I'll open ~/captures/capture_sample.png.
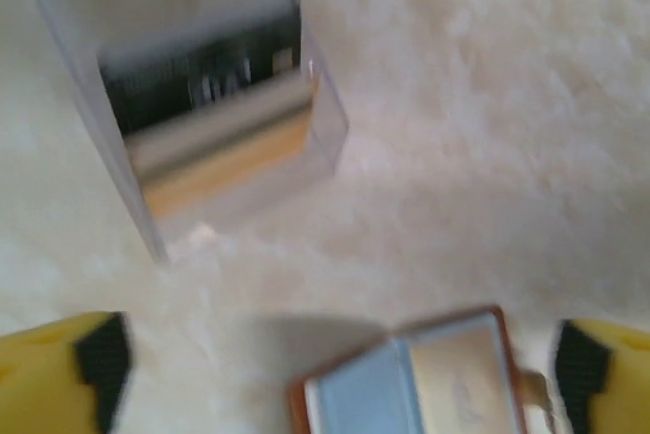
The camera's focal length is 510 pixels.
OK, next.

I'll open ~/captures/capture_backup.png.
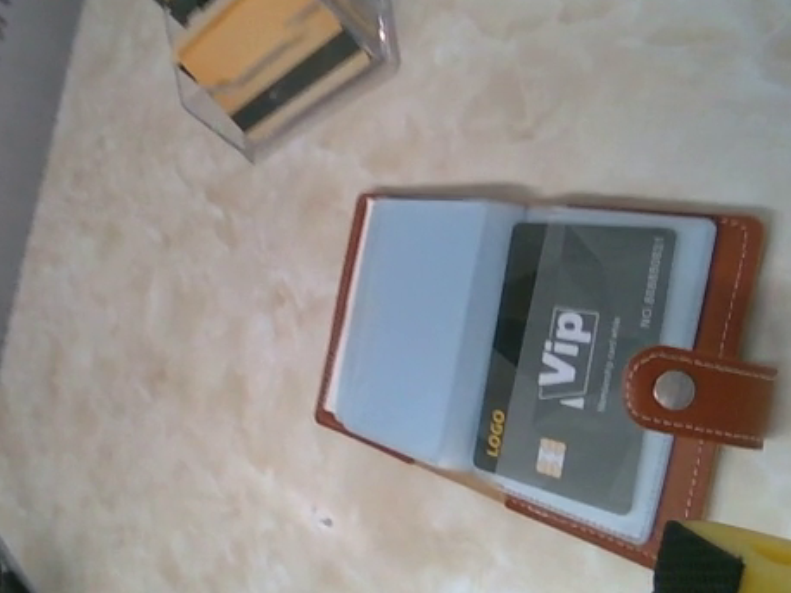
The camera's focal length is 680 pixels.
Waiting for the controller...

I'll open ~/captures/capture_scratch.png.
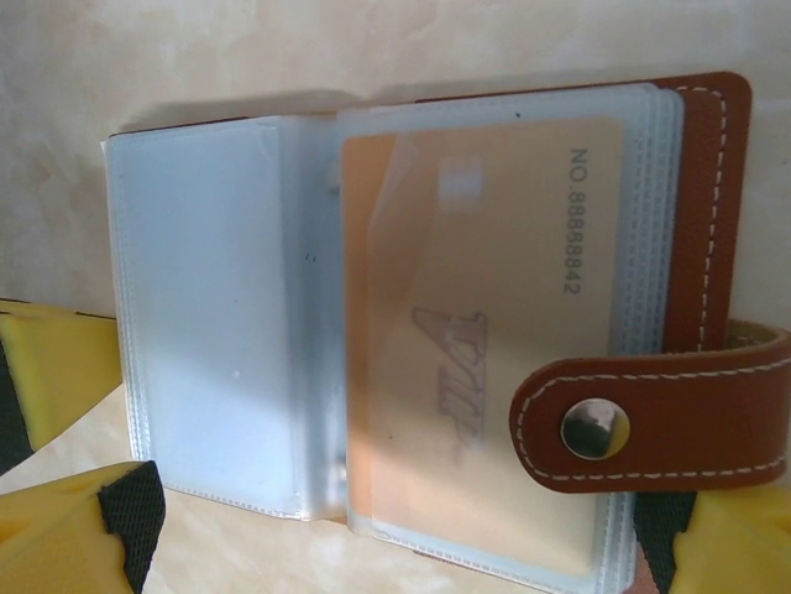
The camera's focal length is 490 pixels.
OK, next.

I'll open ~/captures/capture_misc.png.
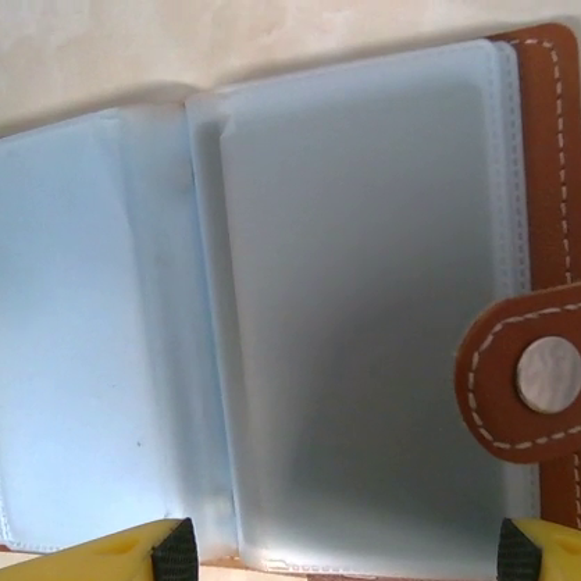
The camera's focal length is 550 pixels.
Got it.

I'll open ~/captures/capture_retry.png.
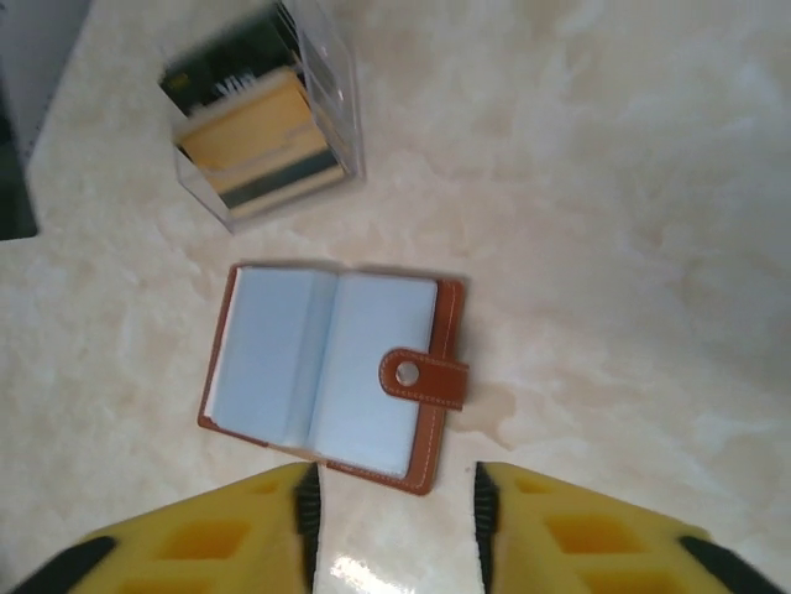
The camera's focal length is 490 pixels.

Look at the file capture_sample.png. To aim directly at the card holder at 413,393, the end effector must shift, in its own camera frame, down.
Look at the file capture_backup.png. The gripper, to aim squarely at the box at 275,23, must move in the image up.
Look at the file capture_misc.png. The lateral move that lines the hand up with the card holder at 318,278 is 0.5 cm left.
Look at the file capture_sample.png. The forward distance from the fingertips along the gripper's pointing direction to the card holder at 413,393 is 11.5 cm.
